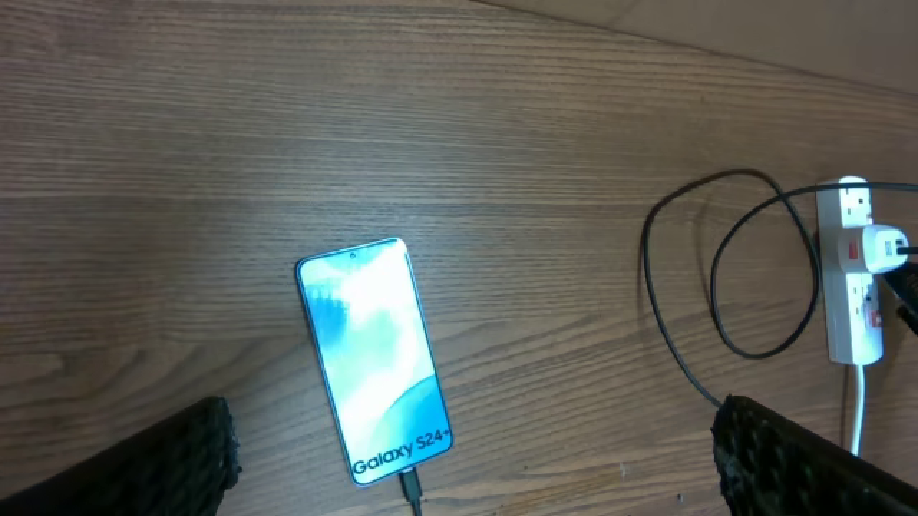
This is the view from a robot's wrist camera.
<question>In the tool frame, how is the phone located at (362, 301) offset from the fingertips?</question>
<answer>left: 6.6 centimetres, down: 9.3 centimetres, forward: 19.9 centimetres</answer>
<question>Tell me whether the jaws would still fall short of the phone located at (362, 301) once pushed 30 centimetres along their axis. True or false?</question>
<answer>false</answer>
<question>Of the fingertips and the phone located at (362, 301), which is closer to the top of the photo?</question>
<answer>the phone located at (362, 301)</answer>
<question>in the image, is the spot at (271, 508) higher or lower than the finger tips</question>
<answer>lower</answer>
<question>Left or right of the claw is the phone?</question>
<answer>left</answer>
